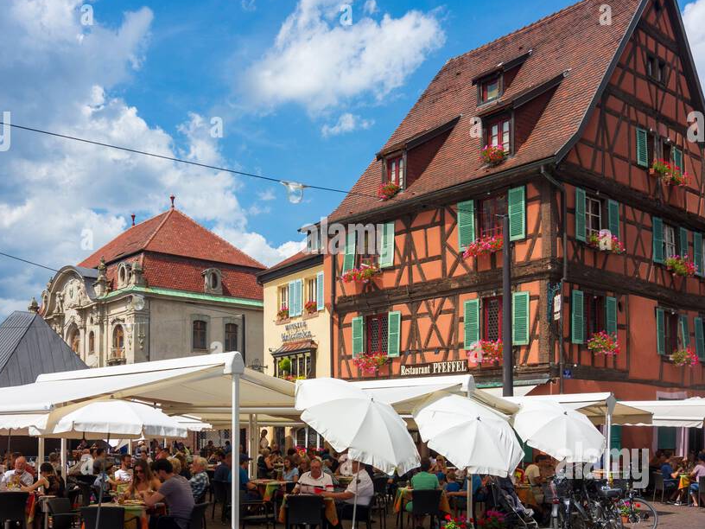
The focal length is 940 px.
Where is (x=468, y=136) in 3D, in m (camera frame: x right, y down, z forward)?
(3.55, -3.92, 28.97)

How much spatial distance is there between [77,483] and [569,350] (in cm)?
1383

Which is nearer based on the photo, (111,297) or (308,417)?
(308,417)

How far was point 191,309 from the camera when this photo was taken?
155ft

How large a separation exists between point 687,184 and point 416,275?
9443 millimetres

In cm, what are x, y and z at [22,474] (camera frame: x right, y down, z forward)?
(-523, 334, 1490)

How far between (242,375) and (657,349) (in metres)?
19.0

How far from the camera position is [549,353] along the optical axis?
78.4 ft

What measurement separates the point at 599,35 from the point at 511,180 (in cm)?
567

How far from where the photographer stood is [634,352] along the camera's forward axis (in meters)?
26.9

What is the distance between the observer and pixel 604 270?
85.0ft

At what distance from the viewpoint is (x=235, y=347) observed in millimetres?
49211

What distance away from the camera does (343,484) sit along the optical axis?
618 inches

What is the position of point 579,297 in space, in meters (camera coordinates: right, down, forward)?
(5.94, 0.87, 24.74)

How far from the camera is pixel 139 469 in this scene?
12.0 meters

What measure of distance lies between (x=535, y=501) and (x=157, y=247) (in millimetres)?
34397

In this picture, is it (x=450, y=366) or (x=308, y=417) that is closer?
(x=308, y=417)

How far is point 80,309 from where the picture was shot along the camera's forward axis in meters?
49.4

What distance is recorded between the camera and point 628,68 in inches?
1088

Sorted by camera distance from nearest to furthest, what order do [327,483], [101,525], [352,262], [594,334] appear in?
1. [101,525]
2. [327,483]
3. [594,334]
4. [352,262]

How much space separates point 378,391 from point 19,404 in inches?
233

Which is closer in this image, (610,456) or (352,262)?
(610,456)

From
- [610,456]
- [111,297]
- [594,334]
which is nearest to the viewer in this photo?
[610,456]
